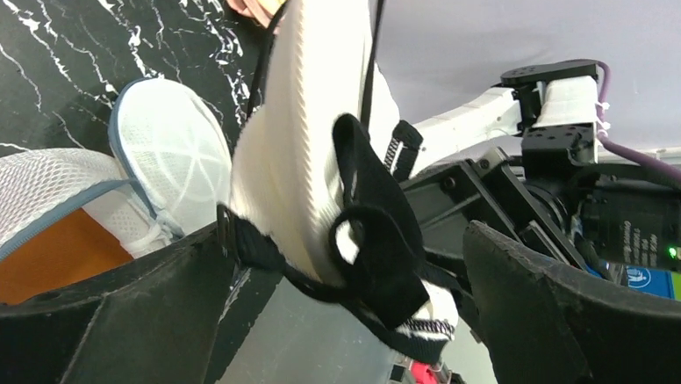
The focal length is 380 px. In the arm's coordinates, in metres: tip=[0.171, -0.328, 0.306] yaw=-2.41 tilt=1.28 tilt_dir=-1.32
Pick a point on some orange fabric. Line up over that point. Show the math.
Orange fabric: at (73, 251)
Going straight down, the gripper lands at: (104, 223)
Error right in the image ≈ 0.005 m, ignoring height (the point only appears left of the landing spot because of the viewpoint)
Error up in the image ≈ -0.021 m
Image right, in the arm's axes = (cos(yaw), sin(yaw)) = (cos(-2.41), sin(-2.41)) = (-0.744, -0.668)
Image up, in the arm's axes = (-sin(yaw), cos(yaw)) = (0.668, -0.744)
Move = error right × image right + error up × image up = 0.005 × (-0.744, -0.668) + (-0.021) × (0.668, -0.744) = (-0.018, 0.012) m
Goal = tip + move = (0.171, -0.328) + (-0.018, 0.012) = (0.153, -0.316) m
Length of the move = √((-0.018)² + 0.012²) = 0.022 m
Lined up before moving (within 0.02 m)? 0.022 ≥ 0.02, so no
